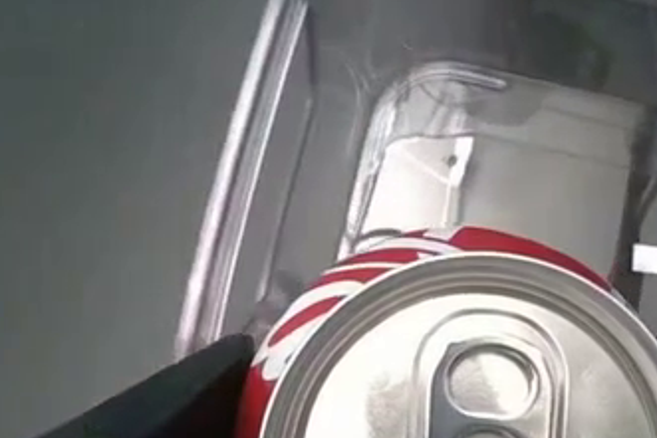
> Tell the distance of the fingers tips to the red soda can at <473, 435>.
32 mm
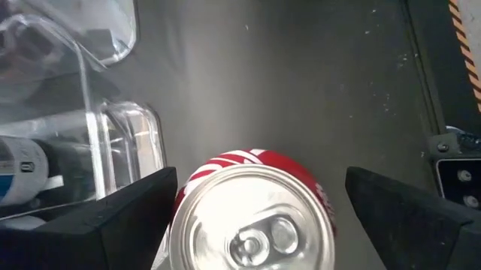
> Tell the distance of the fingers tips to the upright red can at <255, 214>.
31 mm
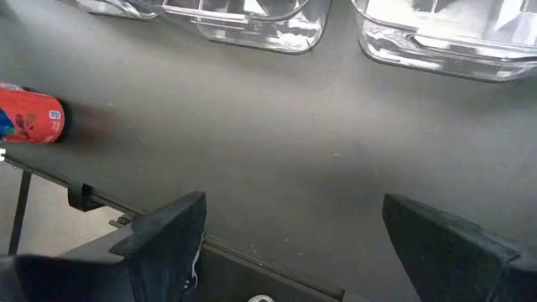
> Tell the distance of the fingers tips to the loose red cans.
373 mm
